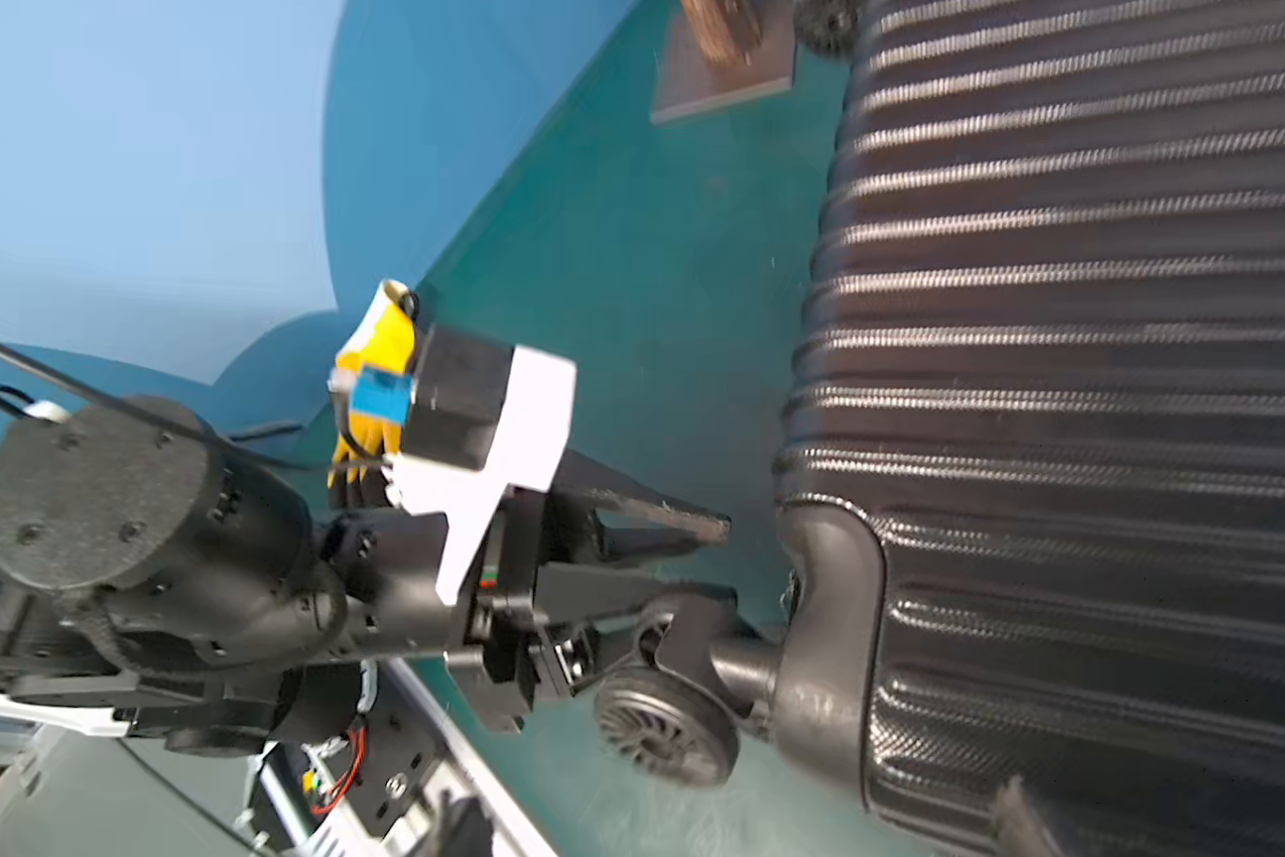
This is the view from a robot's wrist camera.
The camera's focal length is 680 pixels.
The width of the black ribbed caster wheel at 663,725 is 5.2 cm.
